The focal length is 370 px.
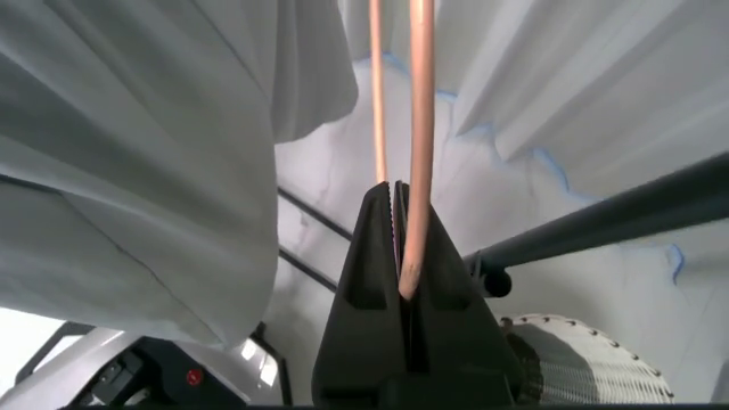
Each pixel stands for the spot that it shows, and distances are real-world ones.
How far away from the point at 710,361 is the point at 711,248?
36.1 cm

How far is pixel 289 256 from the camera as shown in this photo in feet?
3.421

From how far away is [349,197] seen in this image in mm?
1108

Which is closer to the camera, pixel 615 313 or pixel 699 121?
pixel 699 121

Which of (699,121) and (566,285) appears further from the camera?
(566,285)

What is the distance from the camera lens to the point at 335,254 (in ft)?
3.467

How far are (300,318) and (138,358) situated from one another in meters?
0.389

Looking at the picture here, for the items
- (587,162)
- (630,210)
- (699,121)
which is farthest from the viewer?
(587,162)

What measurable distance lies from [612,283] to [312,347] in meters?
0.900

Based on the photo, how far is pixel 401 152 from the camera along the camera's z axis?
1149 millimetres

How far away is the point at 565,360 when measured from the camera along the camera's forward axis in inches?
30.64

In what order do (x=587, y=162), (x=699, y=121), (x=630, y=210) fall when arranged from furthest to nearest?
(x=587, y=162) → (x=699, y=121) → (x=630, y=210)

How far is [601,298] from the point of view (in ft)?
3.531

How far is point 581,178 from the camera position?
1073mm

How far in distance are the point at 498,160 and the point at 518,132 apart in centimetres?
15.3

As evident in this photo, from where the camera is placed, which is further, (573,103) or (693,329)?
(693,329)

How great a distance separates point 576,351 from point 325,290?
61.4 centimetres

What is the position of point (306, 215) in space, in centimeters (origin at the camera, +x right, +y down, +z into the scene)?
(-16.5, 3.8, 108.8)

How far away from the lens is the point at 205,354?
0.749 metres

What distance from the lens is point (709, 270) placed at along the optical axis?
1.002m

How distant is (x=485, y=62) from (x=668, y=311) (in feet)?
3.017

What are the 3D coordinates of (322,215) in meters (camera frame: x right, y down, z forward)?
(-0.117, 0.037, 1.080)

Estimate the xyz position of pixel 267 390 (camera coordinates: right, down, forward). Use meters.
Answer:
(-0.199, 0.389, 0.758)
